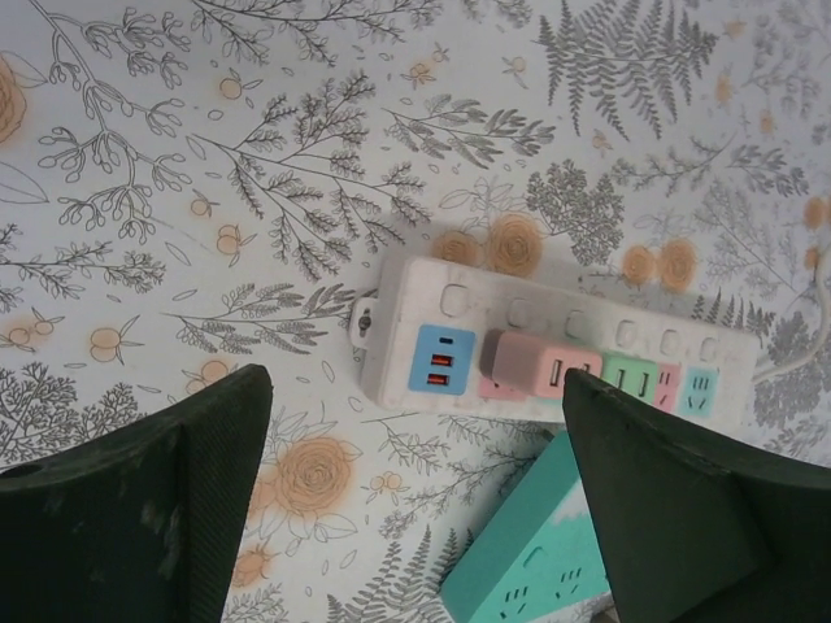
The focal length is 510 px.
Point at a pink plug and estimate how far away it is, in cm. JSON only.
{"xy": [533, 364], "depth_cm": 23.1}
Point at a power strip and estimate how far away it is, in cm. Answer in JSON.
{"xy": [431, 317], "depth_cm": 25.3}
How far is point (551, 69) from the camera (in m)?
0.299
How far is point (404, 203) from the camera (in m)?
0.271
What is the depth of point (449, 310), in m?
0.256
